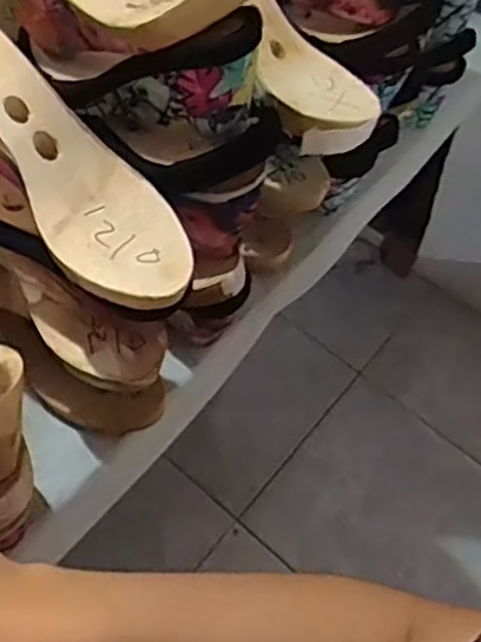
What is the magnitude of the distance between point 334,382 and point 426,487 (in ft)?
0.80

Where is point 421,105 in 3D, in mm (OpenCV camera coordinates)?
(211, -251, 879)

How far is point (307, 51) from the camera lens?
62.0 centimetres

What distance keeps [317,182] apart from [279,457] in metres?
0.93

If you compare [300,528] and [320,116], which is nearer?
[320,116]

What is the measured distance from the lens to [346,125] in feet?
1.87

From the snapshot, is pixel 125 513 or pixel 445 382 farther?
pixel 445 382

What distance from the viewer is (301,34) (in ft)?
2.08

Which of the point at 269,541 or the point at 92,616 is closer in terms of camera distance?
the point at 92,616

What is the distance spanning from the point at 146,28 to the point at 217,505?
103.3cm

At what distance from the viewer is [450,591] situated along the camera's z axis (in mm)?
1382

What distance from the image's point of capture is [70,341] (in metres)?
0.56

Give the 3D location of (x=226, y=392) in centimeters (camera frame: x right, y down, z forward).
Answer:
(-2.9, 13.9, 154.4)

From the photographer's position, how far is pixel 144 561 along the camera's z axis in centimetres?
131.9

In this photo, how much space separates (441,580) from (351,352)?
0.44 metres

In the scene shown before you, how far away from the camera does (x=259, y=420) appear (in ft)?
5.00

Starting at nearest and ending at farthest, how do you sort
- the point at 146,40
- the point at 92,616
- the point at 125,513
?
the point at 92,616
the point at 146,40
the point at 125,513

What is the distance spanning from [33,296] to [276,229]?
0.928ft

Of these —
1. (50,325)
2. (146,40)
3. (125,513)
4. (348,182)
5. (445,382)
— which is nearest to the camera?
(146,40)

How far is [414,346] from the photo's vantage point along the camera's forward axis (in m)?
1.59

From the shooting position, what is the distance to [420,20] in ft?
2.22

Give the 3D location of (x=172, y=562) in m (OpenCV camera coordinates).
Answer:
(-0.116, 0.399, 1.328)

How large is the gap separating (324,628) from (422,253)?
45.89 inches
